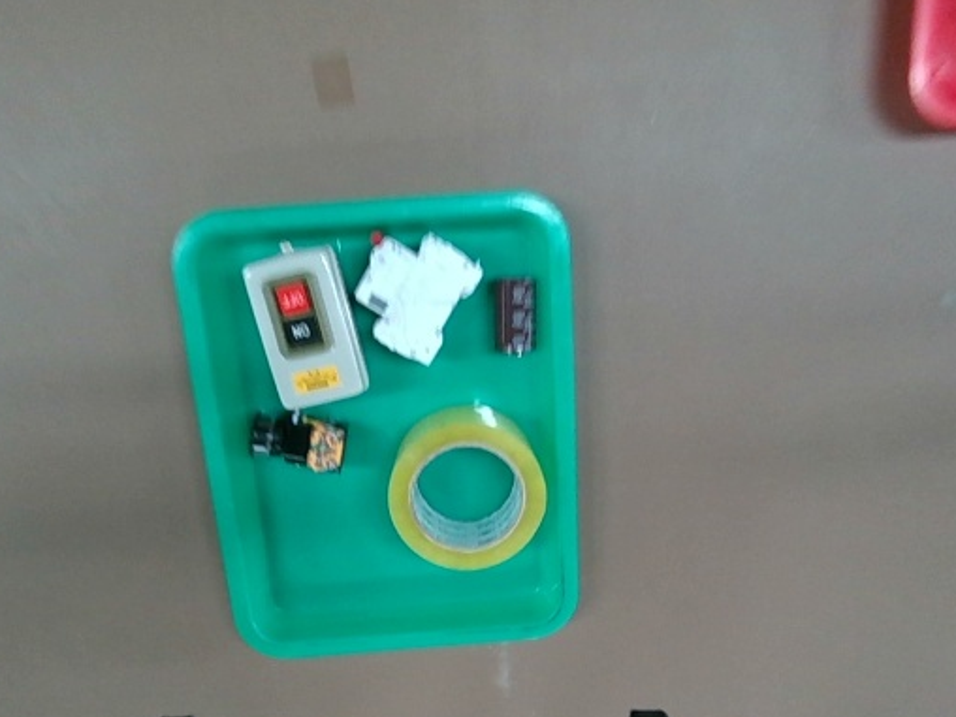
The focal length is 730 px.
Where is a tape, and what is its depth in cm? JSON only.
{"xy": [450, 542], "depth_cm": 53.8}
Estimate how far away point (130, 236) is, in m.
0.496
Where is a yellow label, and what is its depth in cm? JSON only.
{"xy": [313, 379], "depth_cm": 49.1}
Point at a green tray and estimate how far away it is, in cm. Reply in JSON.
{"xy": [326, 580], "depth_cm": 58.5}
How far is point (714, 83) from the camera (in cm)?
48.3
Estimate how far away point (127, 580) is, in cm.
57.6
